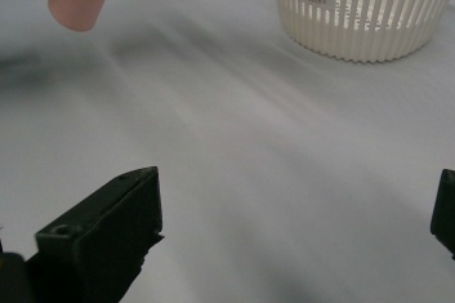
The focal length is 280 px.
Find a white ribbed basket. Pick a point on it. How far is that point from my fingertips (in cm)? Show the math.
Where the fingertips would meet: at (289, 170), depth ≈ 11.2 cm
White ribbed basket: at (405, 18), depth ≈ 20.7 cm
Forward = object depth − fingertip depth = 20.7 − 11.2 = 9.5 cm
Right of the fingertips ≈ 9.4 cm
Down from the fingertips ≈ -10.7 cm
Total distance = √(forward² + right² + down²) = √(9.5² + 9.4² + (-10.7)²) = 17.1 cm
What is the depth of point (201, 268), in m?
0.150
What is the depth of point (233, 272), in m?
0.148
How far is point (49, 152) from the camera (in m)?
0.213
